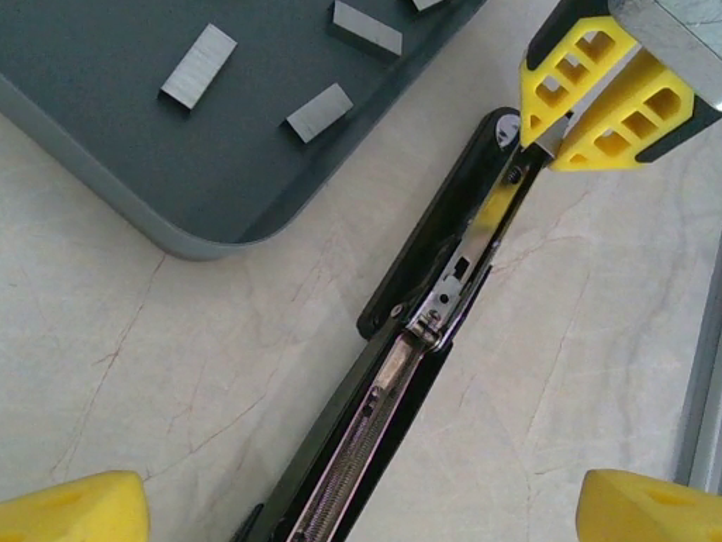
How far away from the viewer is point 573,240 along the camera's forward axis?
294mm

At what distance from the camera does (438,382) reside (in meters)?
0.229

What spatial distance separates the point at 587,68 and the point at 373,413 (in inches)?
5.61

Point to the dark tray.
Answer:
(85, 135)

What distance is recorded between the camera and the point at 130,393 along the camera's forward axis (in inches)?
6.76

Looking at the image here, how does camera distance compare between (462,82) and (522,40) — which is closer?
(462,82)

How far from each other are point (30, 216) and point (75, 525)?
13.1 centimetres

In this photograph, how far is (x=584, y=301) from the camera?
286 mm

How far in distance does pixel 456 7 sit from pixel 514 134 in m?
0.073

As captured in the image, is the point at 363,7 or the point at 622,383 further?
the point at 622,383

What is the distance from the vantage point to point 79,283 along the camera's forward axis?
0.568 feet

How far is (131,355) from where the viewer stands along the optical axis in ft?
0.574

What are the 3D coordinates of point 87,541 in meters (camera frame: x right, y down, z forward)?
(-0.037, 0.037, 0.073)

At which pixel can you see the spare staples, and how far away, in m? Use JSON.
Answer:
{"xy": [197, 68], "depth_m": 0.201}

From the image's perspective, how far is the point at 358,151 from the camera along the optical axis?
240 millimetres

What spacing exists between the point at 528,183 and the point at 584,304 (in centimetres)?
8.1

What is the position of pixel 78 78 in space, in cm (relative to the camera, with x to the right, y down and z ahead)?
(-9.5, -6.5, 18.7)

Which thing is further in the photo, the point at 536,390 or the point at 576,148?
the point at 536,390

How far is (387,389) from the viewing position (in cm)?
19.0
